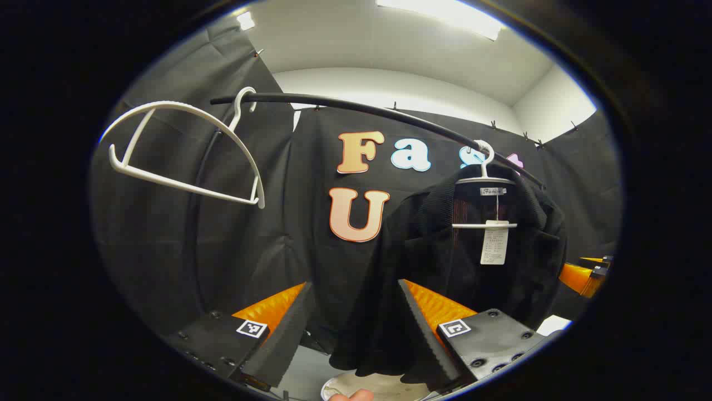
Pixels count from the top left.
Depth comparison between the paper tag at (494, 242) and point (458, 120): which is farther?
point (458, 120)

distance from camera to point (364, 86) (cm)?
~131.5 cm

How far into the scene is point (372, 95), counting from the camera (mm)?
~1261 mm

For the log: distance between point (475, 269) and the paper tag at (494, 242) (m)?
~0.072 m

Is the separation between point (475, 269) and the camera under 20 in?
yes

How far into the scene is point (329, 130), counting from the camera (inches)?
~43.3 in

